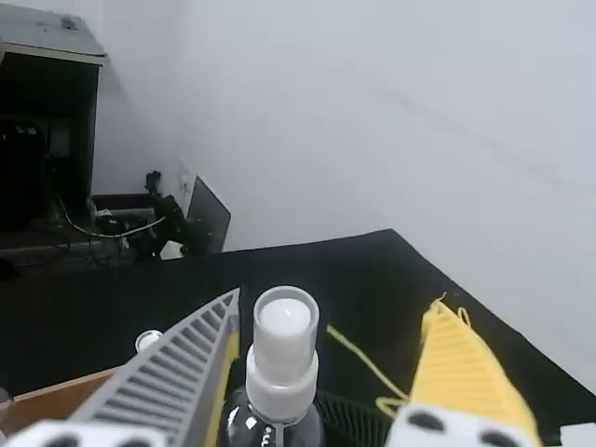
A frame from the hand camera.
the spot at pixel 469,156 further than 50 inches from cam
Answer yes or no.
no
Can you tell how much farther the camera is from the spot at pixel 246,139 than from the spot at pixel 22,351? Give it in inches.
31.6 inches
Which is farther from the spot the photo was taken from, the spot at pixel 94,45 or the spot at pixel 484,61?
the spot at pixel 94,45
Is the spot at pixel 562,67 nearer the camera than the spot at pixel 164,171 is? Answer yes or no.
yes
